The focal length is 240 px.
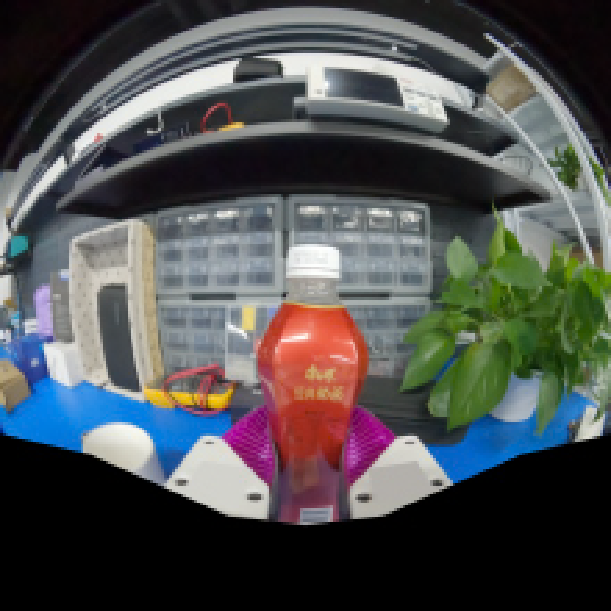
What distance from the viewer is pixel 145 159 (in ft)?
0.924

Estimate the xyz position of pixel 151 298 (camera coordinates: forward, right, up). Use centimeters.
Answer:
(42.0, -31.3, 1.4)

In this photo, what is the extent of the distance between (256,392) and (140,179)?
0.469 m

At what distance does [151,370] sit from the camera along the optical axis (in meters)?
0.405

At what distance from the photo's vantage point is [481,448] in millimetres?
229

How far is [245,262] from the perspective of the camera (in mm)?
435

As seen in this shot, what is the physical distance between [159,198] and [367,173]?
52.0cm

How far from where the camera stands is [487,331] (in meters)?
0.218

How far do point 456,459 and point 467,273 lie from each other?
26.2cm

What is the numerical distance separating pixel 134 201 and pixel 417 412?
0.761 meters

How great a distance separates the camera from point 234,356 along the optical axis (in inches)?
15.44

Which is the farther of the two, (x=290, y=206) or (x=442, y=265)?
(x=442, y=265)

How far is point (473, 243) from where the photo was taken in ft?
1.878

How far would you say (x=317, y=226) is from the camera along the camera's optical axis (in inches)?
16.44

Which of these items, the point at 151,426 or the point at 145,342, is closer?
the point at 151,426

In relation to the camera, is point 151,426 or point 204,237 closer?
point 151,426

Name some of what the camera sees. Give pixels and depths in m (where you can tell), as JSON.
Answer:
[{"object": "leafy green plant", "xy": [512, 323], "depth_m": 0.178}, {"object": "grey shelf", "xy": [273, 168], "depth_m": 0.409}, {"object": "blue table", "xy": [51, 417]}, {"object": "bottle", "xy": [312, 384]}, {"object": "white bowl", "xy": [120, 445]}]

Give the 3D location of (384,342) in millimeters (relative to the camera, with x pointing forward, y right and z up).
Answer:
(456, 155, -74)
